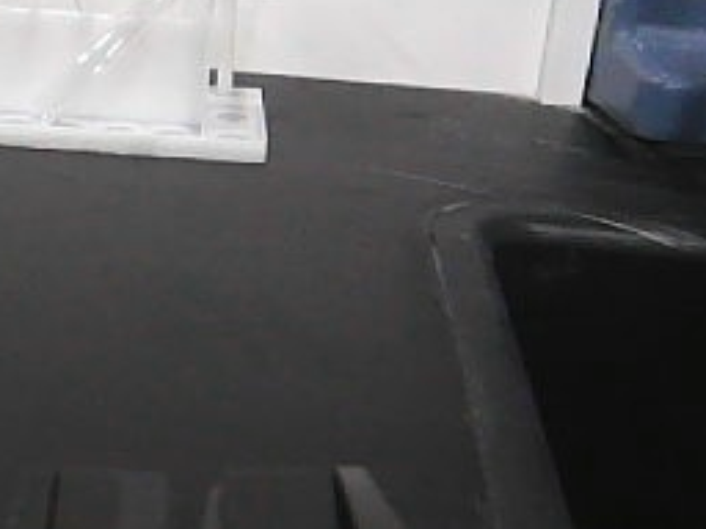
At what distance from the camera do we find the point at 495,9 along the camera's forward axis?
84.3cm

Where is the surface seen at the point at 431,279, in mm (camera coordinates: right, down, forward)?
(33, 6, 606)

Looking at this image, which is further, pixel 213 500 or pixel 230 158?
pixel 230 158

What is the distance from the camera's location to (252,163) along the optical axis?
2.319ft

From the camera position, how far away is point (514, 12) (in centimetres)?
84.4

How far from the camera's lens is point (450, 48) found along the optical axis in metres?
0.852

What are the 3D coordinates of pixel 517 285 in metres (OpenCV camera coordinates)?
(0.078, 0.009, 0.675)

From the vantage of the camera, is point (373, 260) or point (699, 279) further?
point (699, 279)

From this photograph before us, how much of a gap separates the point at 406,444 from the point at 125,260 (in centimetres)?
16.8

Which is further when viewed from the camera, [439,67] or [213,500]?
[439,67]

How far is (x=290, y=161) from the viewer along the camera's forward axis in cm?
71.6

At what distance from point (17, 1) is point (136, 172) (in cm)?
11.3

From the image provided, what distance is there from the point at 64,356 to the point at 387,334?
0.130 m

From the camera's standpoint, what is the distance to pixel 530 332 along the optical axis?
686mm

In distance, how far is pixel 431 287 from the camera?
0.597 metres

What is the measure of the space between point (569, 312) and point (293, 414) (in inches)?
9.17

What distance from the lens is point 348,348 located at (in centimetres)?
53.9
